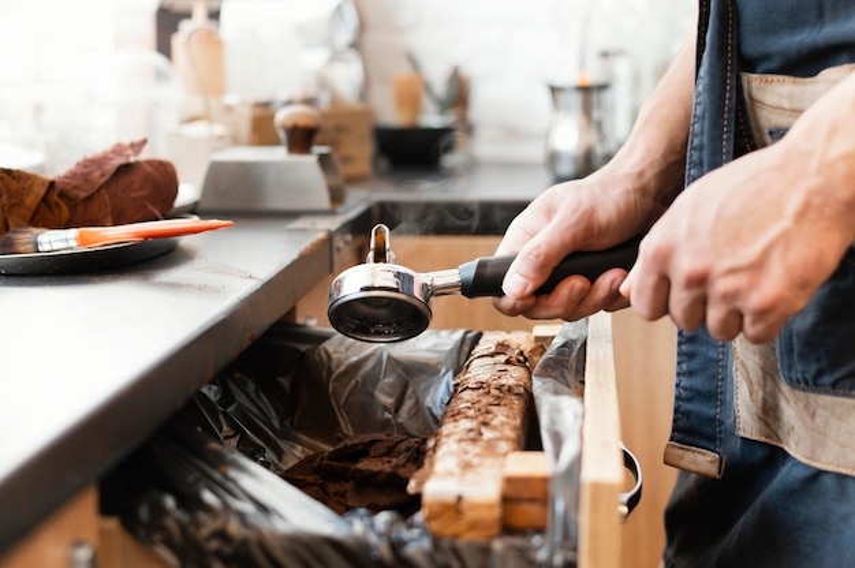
length estimate for the orange handle @ (146, 231):
0.5 ft
Euclidean the wooden plank @ (478, 438)–the orange handle @ (146, 231):
1.4 ft
the wooden plank @ (478, 438) grip opening:
0.2 ft
farthest of the wooden plank @ (478, 438) and the orange handle @ (146, 231):
The orange handle
